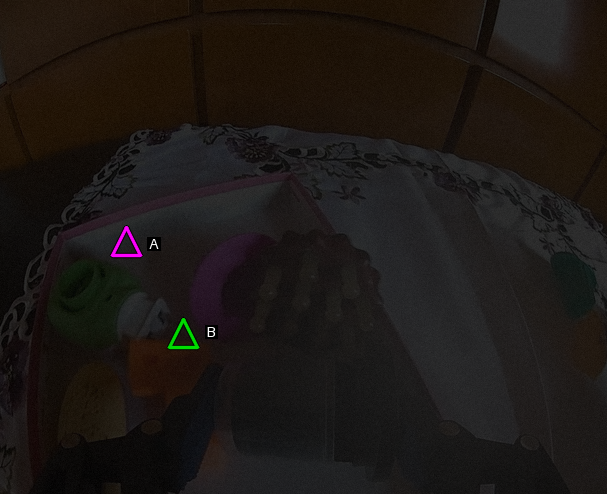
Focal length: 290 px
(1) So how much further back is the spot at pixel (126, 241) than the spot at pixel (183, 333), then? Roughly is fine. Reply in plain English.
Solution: In this image, the spot at pixel (126, 241) is behind the spot at pixel (183, 333) by roughly 47 millimeters.
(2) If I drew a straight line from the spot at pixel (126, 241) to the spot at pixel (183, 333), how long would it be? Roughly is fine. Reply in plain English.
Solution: Measured point to point, the spot at pixel (126, 241) and the spot at pixel (183, 333) are 95 millimeters apart.
